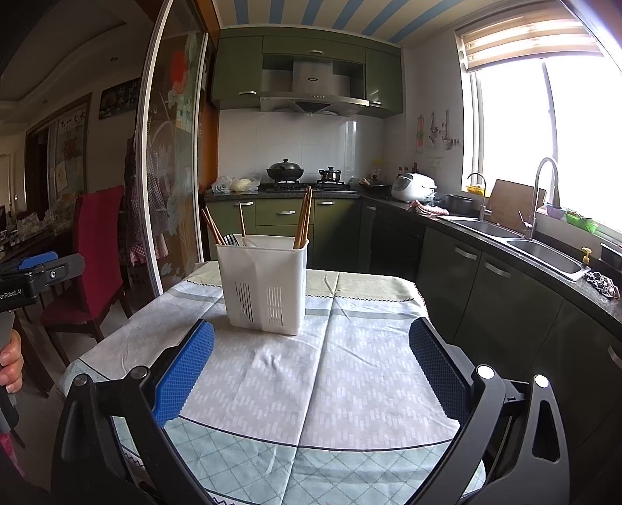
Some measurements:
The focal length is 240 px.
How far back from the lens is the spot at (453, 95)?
It's about 1.27 m away.

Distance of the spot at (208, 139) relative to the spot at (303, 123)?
Looks like 0.94 m.

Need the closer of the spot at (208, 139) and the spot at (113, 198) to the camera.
That's the spot at (113, 198).

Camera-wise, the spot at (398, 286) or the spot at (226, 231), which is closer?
The spot at (398, 286) is nearer.

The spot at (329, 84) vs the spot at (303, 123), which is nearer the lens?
The spot at (329, 84) is nearer the lens.

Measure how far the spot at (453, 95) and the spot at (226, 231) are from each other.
About 2.12 m, straight-line.

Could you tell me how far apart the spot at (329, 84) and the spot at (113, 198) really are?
Somewhere around 1.92 m.

